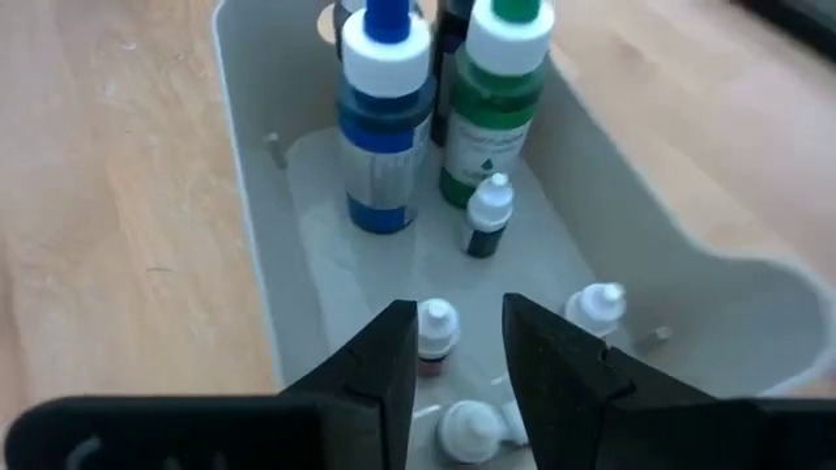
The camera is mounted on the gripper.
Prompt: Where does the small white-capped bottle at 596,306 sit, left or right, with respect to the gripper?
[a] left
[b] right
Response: [b] right

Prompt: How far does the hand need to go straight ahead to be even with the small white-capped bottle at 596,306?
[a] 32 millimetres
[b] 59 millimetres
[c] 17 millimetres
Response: [a] 32 millimetres

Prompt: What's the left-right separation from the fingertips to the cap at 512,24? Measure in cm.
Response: right 1.9 centimetres

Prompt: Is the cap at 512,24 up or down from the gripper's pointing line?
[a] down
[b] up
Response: [b] up

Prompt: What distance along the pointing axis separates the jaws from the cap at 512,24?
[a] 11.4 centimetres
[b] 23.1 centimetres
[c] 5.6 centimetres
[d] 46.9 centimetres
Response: [c] 5.6 centimetres

